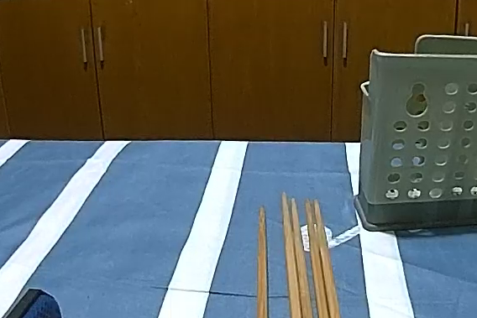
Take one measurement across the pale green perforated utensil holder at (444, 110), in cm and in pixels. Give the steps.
Physical size ≈ 15.4 cm
Opposite edges: (443, 226), (453, 36)
Size in pixels = √((453 - 443)² + (226 - 36)²) = 190 px
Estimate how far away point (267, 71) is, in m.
1.557
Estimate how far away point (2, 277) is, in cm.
32.6
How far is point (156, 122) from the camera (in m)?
1.631
